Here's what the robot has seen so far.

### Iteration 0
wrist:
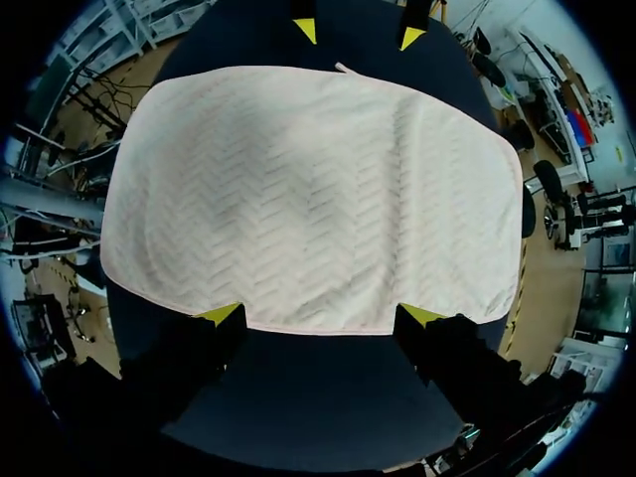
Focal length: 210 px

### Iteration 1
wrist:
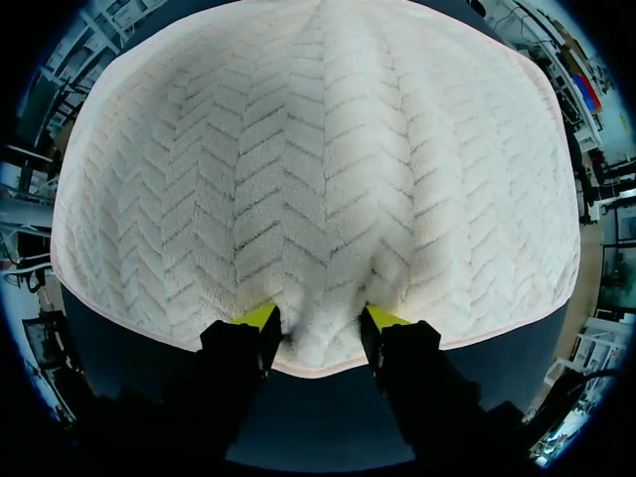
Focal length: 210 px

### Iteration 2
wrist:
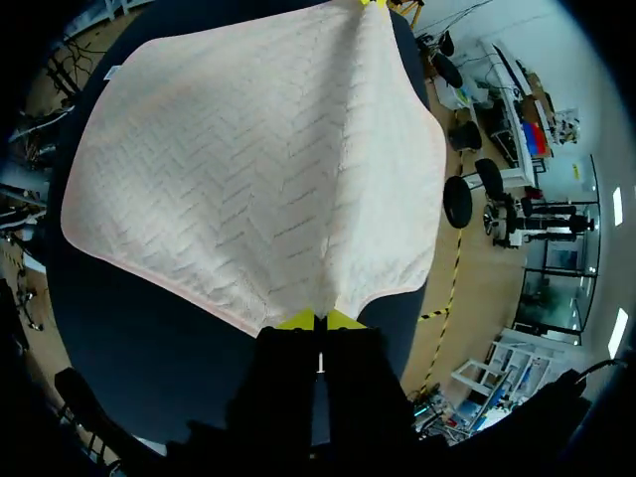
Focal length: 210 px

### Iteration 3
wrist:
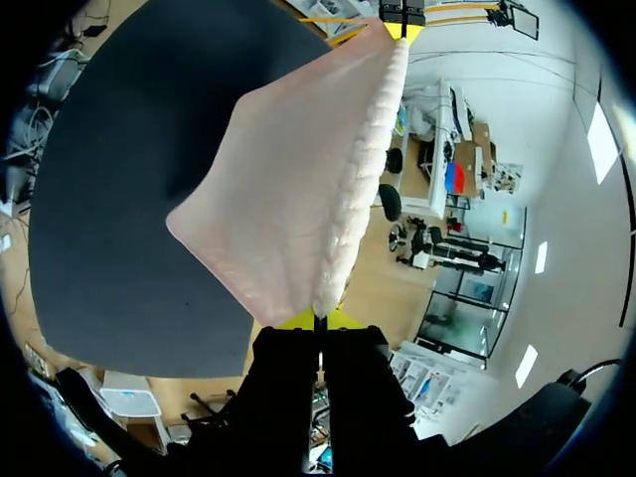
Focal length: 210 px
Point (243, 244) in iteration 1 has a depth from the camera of 10 cm.
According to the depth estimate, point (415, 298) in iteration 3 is 349 cm from the camera.
